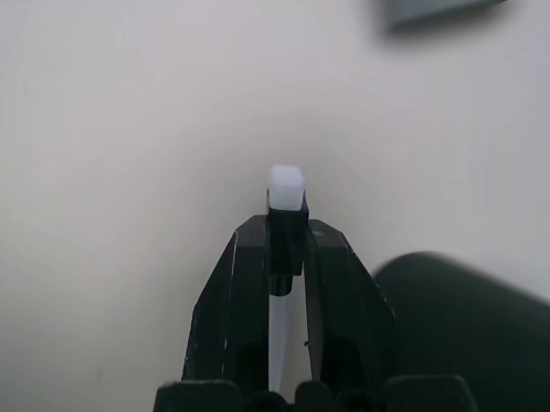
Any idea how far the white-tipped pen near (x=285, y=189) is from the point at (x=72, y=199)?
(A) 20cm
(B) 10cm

B

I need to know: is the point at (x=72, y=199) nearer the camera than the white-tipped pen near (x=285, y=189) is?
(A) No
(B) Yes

A

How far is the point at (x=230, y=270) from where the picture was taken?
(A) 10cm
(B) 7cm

A

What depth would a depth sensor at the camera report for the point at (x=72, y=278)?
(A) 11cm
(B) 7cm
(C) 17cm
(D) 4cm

C

